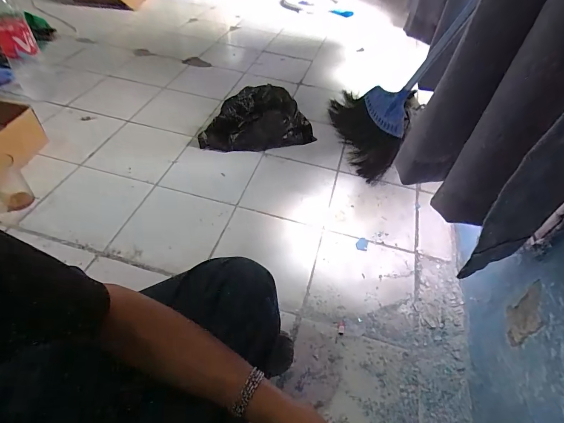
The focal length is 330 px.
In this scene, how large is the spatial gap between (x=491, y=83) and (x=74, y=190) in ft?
2.64

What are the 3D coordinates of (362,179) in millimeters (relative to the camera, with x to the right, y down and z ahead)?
(208, -83, 838)

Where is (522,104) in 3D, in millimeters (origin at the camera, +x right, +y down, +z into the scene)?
(296, -132, 401)

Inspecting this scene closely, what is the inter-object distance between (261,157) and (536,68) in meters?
0.59

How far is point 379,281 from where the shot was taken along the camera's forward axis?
64.5 cm

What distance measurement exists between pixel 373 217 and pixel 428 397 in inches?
14.61

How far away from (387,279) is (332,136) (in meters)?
0.47

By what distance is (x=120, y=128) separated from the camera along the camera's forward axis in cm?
91.5

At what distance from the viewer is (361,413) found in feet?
1.57

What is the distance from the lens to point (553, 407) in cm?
34.8

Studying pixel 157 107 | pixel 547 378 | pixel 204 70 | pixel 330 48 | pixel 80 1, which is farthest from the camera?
pixel 80 1

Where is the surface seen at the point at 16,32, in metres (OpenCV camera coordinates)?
(-0.649, -0.437, 0.794)

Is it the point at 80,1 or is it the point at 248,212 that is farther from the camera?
the point at 80,1

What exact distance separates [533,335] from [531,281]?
74mm

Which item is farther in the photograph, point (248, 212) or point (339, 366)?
point (248, 212)

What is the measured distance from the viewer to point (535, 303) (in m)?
0.42

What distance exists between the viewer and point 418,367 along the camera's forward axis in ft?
1.74

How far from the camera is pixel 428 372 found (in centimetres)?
52.4

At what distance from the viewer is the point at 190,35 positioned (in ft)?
4.71

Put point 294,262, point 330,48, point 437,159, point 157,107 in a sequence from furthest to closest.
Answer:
point 330,48 > point 157,107 > point 294,262 > point 437,159

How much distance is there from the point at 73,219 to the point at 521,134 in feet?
2.70

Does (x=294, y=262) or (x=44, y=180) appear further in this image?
(x=44, y=180)

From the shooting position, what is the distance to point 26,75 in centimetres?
92.8
